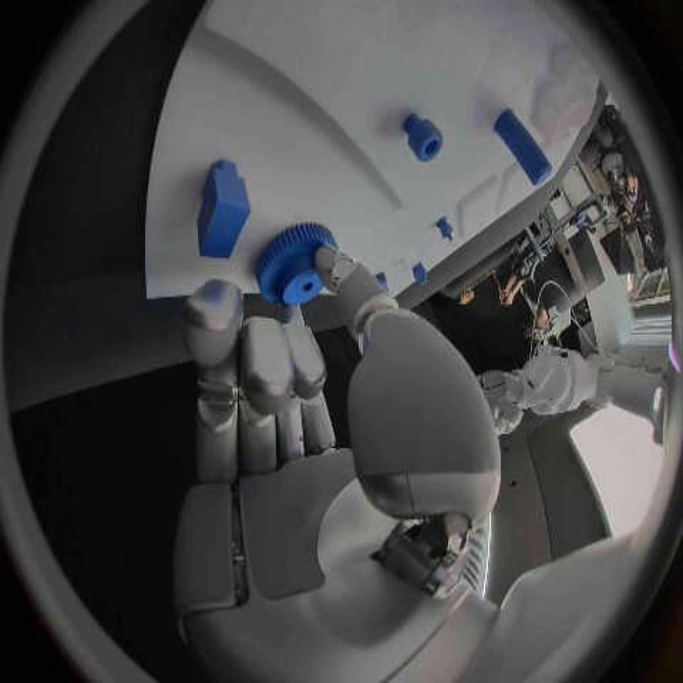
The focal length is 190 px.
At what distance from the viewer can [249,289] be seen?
138 millimetres

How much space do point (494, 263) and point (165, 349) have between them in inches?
62.39

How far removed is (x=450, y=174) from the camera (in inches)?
4.39

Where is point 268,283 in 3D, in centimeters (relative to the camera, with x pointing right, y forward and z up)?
(-4.4, 11.9, 3.0)

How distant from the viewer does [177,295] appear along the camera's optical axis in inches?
3.86

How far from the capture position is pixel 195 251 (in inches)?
3.25

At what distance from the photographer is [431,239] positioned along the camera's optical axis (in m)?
0.21

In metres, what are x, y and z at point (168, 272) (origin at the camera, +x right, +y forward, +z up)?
(-0.094, 0.081, 0.031)

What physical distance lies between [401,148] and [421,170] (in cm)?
3.0

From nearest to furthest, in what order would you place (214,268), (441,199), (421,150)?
(421,150), (214,268), (441,199)

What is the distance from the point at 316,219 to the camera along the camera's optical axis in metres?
0.11

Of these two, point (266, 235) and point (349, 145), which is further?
point (266, 235)

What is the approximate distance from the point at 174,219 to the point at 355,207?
10.4 centimetres

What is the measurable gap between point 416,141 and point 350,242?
0.10m

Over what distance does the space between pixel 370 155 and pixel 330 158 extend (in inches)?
0.88

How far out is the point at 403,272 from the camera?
0.904ft

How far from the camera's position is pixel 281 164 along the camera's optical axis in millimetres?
69

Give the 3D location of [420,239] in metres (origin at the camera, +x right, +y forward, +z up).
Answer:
(0.099, 0.200, 0.094)

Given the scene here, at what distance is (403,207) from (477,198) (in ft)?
0.33

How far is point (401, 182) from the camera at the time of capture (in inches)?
4.21

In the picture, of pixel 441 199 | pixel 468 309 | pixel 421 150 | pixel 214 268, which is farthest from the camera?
pixel 468 309

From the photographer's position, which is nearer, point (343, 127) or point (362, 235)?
point (343, 127)

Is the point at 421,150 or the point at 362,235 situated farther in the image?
the point at 362,235
